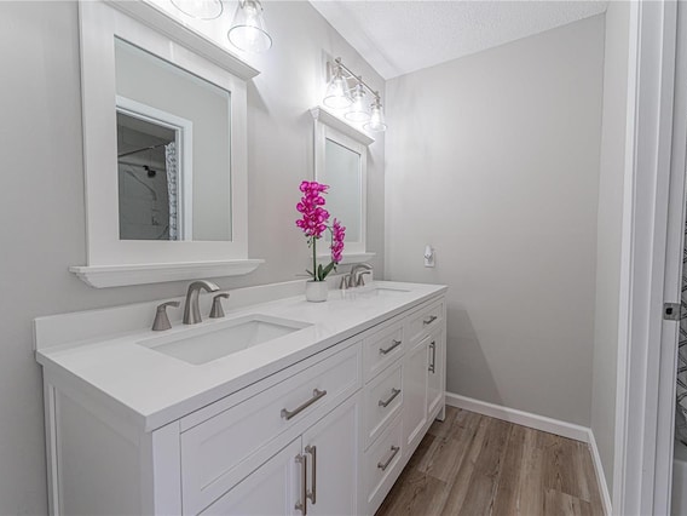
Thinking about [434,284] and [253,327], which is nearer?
[253,327]

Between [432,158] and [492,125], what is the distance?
419mm

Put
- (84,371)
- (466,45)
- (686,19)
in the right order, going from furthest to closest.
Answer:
(466,45)
(686,19)
(84,371)

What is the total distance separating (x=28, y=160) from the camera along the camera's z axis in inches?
30.3

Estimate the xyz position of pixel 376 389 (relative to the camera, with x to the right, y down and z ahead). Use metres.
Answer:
(0.13, 0.50, 1.21)

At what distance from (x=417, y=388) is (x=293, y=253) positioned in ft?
3.05

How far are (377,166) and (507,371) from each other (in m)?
1.66

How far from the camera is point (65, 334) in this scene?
82cm

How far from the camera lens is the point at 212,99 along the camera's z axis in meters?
1.17

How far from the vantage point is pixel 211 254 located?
3.80 feet

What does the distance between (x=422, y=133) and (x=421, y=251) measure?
2.79ft

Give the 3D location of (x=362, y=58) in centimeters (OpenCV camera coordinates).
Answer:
(13, -134, 211)

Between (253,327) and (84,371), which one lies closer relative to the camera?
(84,371)

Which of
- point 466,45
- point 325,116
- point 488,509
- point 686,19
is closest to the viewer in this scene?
point 686,19

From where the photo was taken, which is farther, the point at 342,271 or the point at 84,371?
the point at 342,271

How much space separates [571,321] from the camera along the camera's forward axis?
71.9 inches

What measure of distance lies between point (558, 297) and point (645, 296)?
91 centimetres

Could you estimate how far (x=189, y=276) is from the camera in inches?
43.0

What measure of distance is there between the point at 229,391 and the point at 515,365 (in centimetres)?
195

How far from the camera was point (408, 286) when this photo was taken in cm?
200

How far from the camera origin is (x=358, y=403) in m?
1.09

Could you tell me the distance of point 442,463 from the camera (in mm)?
1632

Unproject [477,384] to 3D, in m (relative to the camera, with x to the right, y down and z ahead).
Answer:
(0.91, 0.86, 2.13)
